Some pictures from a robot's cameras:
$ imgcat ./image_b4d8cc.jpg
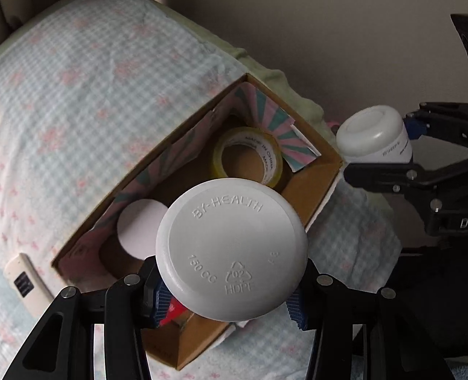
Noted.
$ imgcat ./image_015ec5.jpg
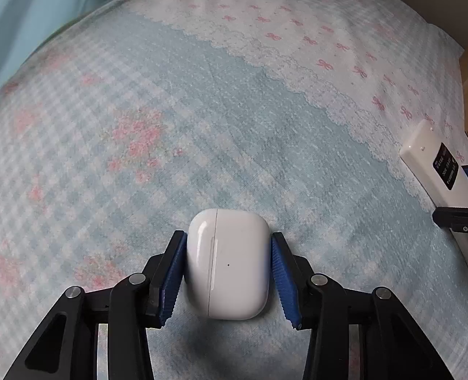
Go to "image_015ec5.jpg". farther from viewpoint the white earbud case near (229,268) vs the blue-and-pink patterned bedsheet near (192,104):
the blue-and-pink patterned bedsheet
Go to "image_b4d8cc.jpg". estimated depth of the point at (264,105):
27.3 centimeters
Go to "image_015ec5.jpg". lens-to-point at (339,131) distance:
14.9 centimeters
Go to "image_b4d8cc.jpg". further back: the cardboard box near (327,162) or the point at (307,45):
the point at (307,45)
